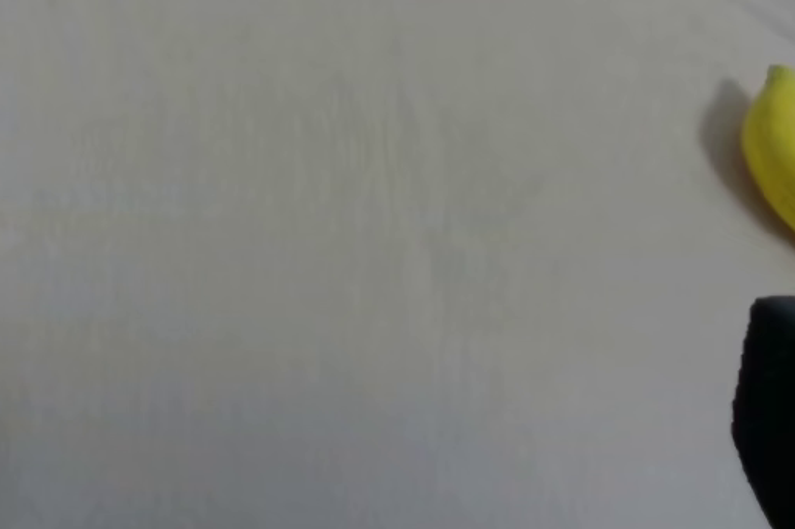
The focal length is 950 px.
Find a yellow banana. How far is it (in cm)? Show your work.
Pixel: (777, 136)
Opposite edges: (777, 66), (777, 212)
Size in pixels = 212 − 66 = 146 px
Actual size ≈ 6.3 cm
Depth = focal length × actual size / size in pixels = 950 × 6.3 / 146 = 41.0 cm
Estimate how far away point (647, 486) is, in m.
0.337
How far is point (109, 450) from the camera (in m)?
0.327
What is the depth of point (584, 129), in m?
0.411
